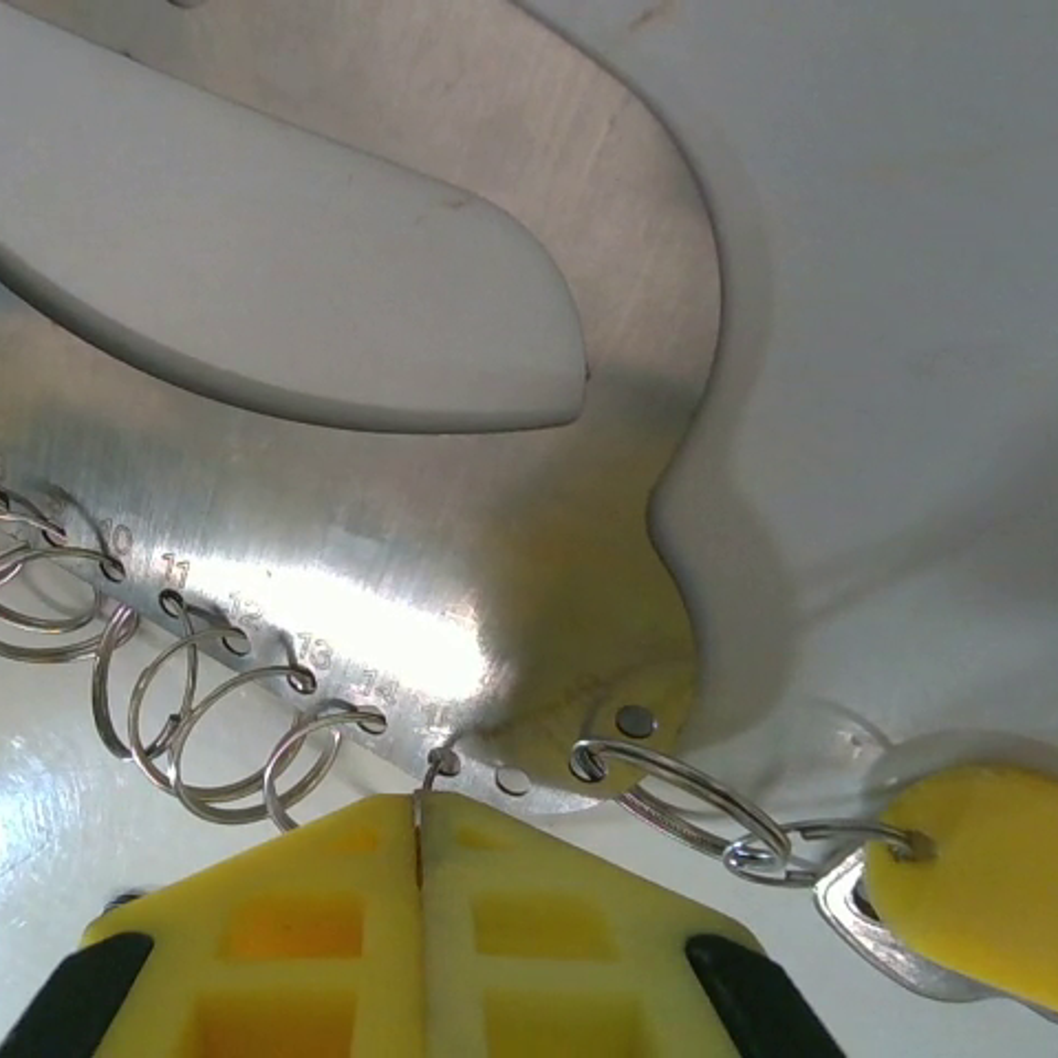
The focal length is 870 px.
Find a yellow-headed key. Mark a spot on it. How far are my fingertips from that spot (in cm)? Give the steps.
Where the fingertips would meet: pixel (420, 838), depth ≈ 9.4 cm
Yellow-headed key: pixel (1012, 884), depth ≈ 8.0 cm
Ahead = object depth − fingertip depth = 8.0 − 9.4 = -1.4 cm
Right of the fingertips ≈ 5.5 cm
Down from the fingertips ≈ -0.1 cm
Straight-line distance = √(ahead² + right² + down²) = √((-1.4)² + 5.5² + (-0.1)²) = 5.7 cm
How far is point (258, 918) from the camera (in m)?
0.071
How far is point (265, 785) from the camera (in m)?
0.111
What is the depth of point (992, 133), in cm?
6.3
